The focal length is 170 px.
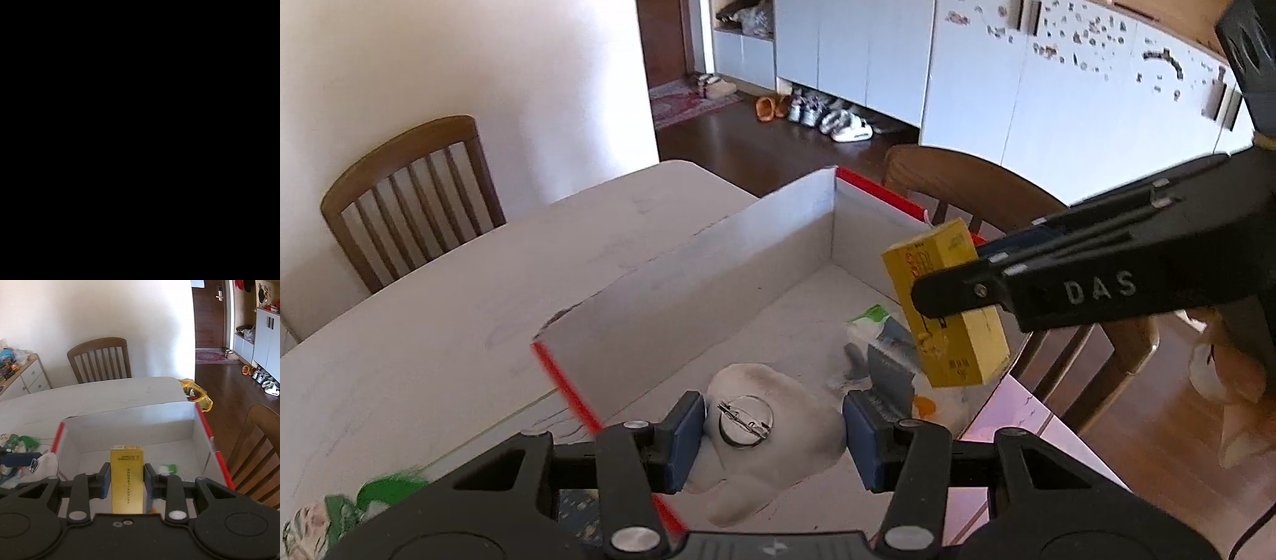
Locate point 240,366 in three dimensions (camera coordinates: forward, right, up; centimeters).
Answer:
(219.3, 156.1, 83.5)

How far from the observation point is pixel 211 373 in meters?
2.10

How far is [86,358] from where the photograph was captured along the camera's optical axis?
3.881 feet

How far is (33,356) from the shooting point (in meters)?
1.15

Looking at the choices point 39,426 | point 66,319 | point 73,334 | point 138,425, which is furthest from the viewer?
point 73,334

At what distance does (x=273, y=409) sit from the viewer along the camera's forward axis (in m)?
1.46

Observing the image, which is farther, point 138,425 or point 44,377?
point 44,377

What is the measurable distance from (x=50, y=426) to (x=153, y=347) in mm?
999

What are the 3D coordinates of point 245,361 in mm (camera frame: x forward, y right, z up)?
(2157, 1659, 918)

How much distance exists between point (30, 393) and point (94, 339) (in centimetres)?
63.5

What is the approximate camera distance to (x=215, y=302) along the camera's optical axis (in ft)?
6.87

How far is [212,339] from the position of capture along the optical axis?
255.0 centimetres

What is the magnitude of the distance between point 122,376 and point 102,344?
302mm

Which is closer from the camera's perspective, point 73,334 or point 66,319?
point 66,319

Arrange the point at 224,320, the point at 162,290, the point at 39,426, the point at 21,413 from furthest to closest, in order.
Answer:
the point at 224,320
the point at 162,290
the point at 21,413
the point at 39,426

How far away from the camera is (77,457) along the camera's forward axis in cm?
36.3

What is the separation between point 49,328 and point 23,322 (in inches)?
10.22

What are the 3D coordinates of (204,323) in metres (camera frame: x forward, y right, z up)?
(2.366, 1.116, 1.638)

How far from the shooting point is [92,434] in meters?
0.35

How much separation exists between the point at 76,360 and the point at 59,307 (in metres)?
0.45

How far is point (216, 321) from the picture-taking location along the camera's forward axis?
2328mm

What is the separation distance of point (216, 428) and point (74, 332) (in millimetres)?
1407
